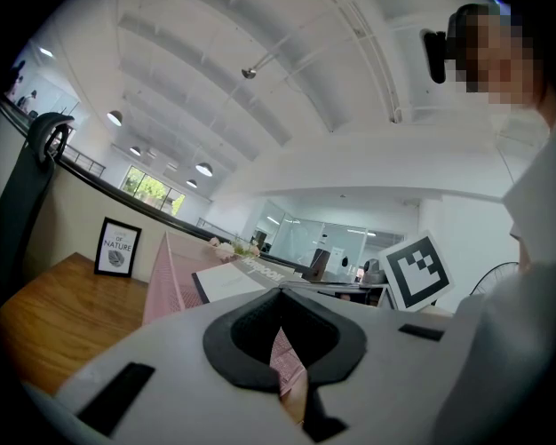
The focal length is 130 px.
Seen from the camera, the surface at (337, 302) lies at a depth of 0.08 m.
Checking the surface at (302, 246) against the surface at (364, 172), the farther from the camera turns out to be the surface at (302, 246).
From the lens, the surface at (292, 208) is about 4.30 m away.
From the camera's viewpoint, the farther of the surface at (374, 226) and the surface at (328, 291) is the surface at (374, 226).
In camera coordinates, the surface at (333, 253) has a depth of 3.26 m.
